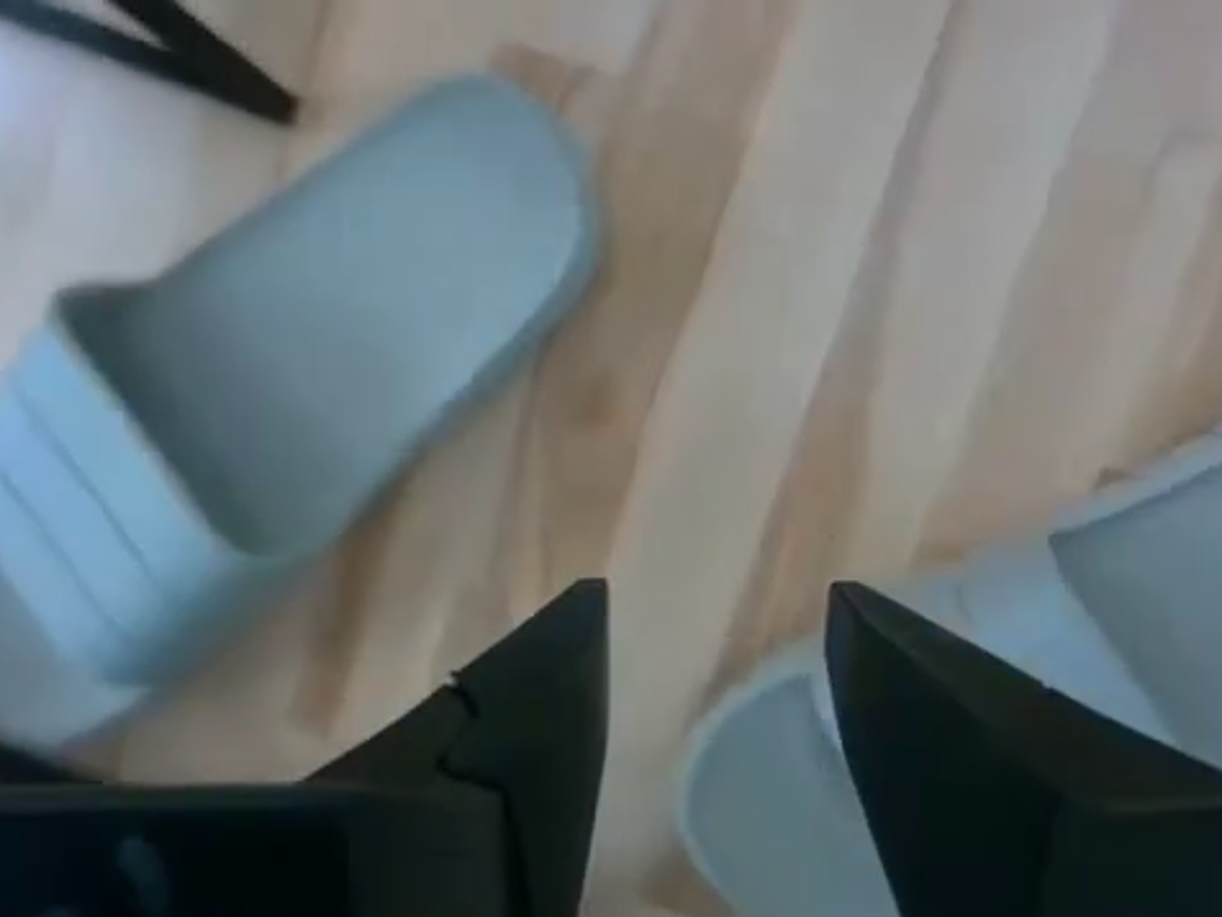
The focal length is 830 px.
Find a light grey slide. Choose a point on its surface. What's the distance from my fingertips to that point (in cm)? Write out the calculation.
Where the fingertips would meet: at (721, 616), depth ~ 11.0 cm
Light grey slide: at (222, 396), depth ~ 24.9 cm
Forward = object depth - fingertip depth = 24.9 - 11.0 = 13.9 cm
Right of the fingertips ~ -13.7 cm
Down from the fingertips ~ -4.1 cm
Total distance = sqrt(forward**2 + right**2 + down**2) = sqrt(13.9**2 + (-13.7)**2 + (-4.1)**2) = 19.9 cm
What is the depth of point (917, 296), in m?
0.254
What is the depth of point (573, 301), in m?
0.262
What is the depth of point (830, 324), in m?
0.257
